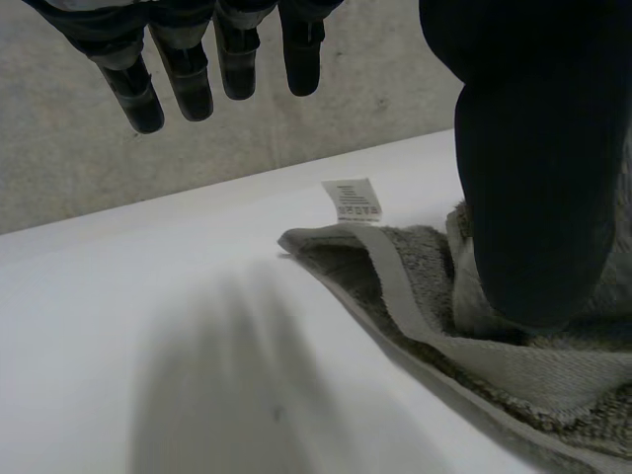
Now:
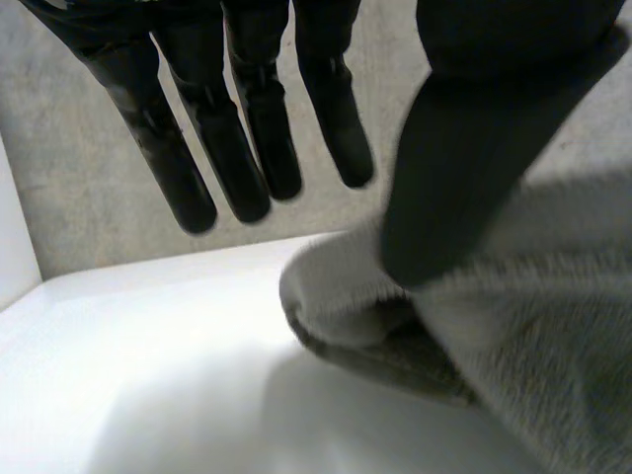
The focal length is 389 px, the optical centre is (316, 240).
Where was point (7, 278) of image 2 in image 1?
out of view
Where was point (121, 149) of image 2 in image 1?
out of view
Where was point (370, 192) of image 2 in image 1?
[264, 134]
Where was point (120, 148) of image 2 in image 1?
out of view
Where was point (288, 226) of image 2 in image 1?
[175, 180]
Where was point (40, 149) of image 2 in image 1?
out of view
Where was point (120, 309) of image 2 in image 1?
out of view
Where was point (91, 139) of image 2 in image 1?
out of view
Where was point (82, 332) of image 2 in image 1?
out of view
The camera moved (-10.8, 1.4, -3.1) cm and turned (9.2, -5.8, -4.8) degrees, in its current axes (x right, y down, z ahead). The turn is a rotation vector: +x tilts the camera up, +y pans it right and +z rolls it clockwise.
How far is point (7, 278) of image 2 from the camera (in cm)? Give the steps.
Same point in image 1: out of view, so can't triangulate
Estimated depth ≈ 50.3 cm
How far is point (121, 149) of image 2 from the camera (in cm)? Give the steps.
Same point in image 1: out of view, so can't triangulate
Estimated depth ≈ 59.3 cm
